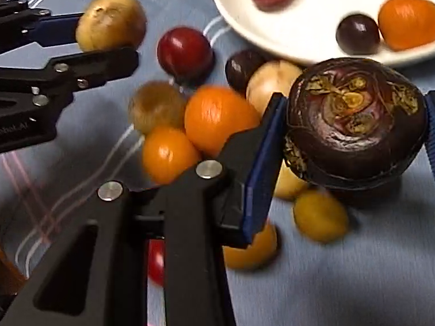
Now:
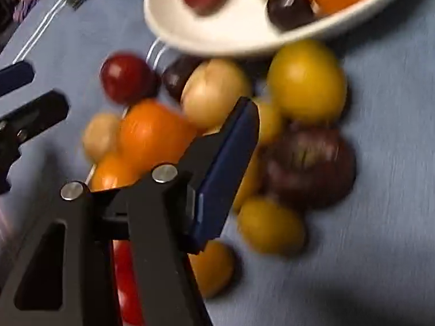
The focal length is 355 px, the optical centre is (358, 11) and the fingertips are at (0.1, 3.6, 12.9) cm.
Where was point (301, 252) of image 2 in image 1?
[340, 240]
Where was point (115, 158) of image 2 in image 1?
[172, 130]
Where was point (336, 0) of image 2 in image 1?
[404, 38]
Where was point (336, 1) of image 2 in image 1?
[404, 39]
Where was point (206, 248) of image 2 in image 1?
[254, 240]
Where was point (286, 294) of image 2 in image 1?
[320, 274]
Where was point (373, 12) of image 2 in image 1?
[432, 56]
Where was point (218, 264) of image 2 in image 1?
[262, 242]
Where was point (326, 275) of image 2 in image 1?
[357, 266]
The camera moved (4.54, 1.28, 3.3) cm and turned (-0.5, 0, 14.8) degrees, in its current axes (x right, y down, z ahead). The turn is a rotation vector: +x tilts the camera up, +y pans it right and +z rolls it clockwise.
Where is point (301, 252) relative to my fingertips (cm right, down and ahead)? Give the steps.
Same point in image 1: (340, 240)
Lens distortion: too large to triangulate
Depth: about 12.5 cm
Right of the camera: about -2.4 cm
Down from the camera: about 10.4 cm
Offset = (right, down, depth) - fingertips = (-2.4, 10.4, 12.5) - (0.1, 3.6, 12.9) = (-2.5, 6.8, -0.4) cm
Between the fingers? no
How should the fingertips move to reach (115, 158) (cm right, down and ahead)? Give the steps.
Same point in image 1: (172, 130)
Lens distortion: too large to triangulate
Depth: about 14.7 cm
Right of the camera: about -13.2 cm
Down from the camera: about 8.0 cm
Offset = (right, down, depth) - fingertips = (-13.2, 8.0, 14.7) - (0.1, 3.6, 12.9) = (-13.3, 4.4, 1.8) cm
Between the fingers? no
